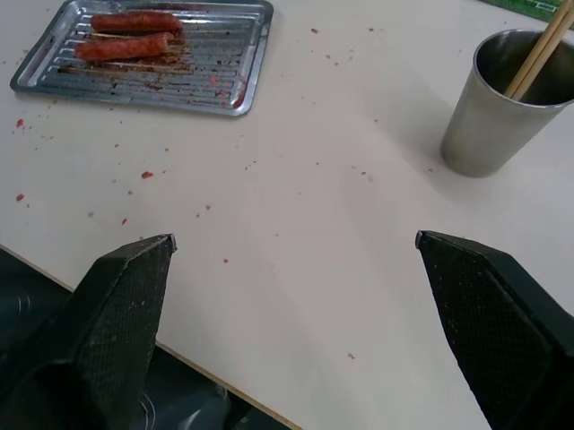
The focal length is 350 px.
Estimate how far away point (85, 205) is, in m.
0.284
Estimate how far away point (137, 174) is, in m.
0.292
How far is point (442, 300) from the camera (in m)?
0.090
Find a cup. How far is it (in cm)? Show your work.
Location: (492, 112)
Edge pixels: (463, 88), (549, 120)
Apparent size = sqrt((549 - 463)^2 + (120 - 88)^2) = 92 px
Actual size ≈ 5.5 cm
Distance from the camera = focal length * actual size / apparent size = 350 * 5.5 / 92 = 20.9 cm
